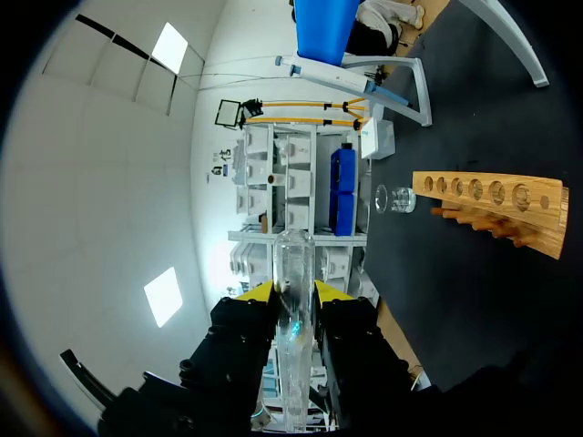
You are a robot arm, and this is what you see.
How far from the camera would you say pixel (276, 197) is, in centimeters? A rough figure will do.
Looks like 221cm.
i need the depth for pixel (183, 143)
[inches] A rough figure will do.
It's about 84in away.
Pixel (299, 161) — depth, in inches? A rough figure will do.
About 70in.
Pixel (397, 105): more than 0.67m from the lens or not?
No
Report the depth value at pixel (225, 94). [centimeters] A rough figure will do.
About 220cm from the camera.
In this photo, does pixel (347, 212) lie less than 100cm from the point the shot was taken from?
No
